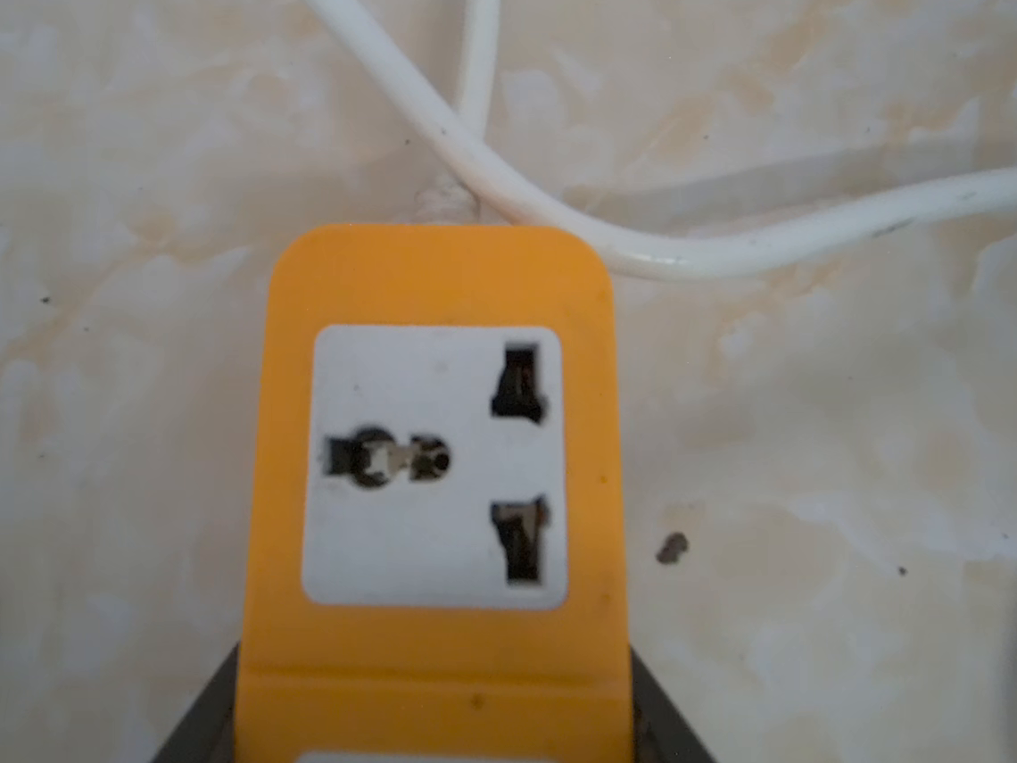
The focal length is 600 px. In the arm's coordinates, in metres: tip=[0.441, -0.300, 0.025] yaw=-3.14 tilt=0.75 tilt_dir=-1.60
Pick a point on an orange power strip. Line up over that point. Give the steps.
Orange power strip: at (435, 453)
Going straight down, the gripper lands at: (435, 666)
Offset right in the image ~ -0.001 m
Offset up in the image ~ 0.028 m
Image right, in the arm's axes = (cos(yaw), sin(yaw)) = (cos(-3.14), sin(-3.14)) = (-1.000, -0.002)
Image up, in the arm's axes = (-sin(yaw), cos(yaw)) = (0.002, -1.000)
Move = offset right * image right + offset up * image up = -0.001 * (-1.000, -0.002) + 0.028 * (0.002, -1.000) = (0.001, -0.028) m
New position = tip + move = (0.441, -0.300) + (0.001, -0.028) = (0.442, -0.328) m
Distance to move = sqrt(0.001**2 + (-0.028)**2) = 0.028 m
Lined up before the move (within 0.02 m)? 0.028 >= 0.02, so no
